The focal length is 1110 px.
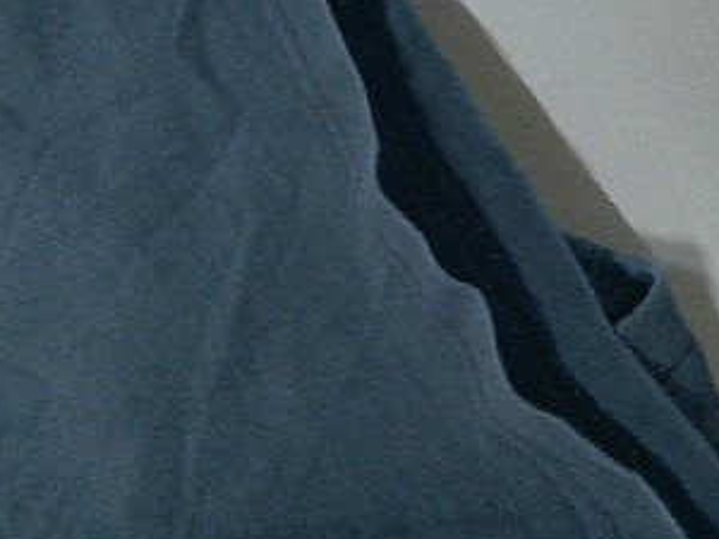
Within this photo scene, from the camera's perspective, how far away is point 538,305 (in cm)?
23.7

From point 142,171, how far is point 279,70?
55mm

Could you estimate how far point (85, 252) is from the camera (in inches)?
12.72

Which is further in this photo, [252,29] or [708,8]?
[252,29]

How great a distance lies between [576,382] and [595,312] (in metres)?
0.016

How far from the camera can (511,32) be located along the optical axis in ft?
0.840

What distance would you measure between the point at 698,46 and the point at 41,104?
0.194m

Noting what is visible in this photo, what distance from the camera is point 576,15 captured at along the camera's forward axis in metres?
0.246

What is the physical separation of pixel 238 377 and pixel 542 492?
0.088m

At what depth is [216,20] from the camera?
0.290 metres

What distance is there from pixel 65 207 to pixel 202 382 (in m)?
0.071

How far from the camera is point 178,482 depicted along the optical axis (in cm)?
30.4

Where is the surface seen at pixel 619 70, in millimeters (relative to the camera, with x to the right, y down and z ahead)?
(57, -44, 240)

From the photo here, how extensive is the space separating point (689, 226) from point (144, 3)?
16.3 cm

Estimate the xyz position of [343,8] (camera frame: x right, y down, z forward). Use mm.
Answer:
(-4, -63, 269)

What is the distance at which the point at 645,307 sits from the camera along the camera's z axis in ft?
0.735

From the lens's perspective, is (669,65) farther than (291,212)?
No

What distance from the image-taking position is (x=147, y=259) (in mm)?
307

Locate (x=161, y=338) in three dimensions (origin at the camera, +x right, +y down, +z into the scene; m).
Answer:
(-0.053, 0.019, 0.305)

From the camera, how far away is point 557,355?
235mm
